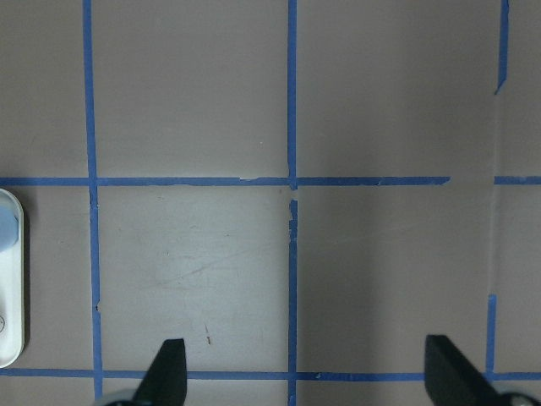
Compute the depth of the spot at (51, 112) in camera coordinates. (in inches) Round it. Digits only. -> 18
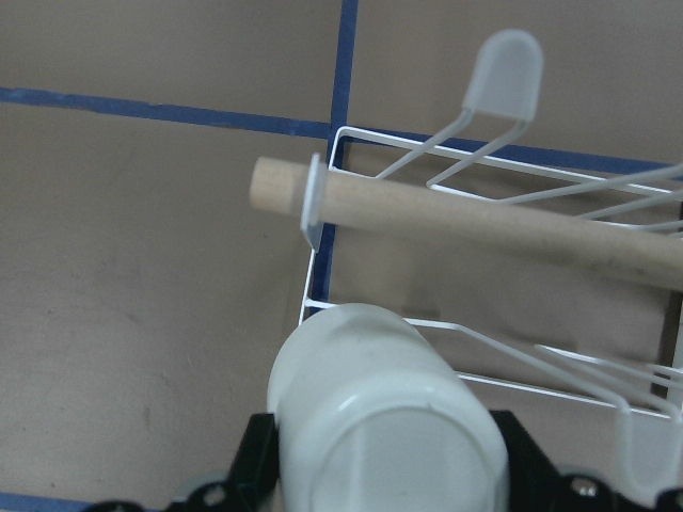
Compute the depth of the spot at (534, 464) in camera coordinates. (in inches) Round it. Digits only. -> 5
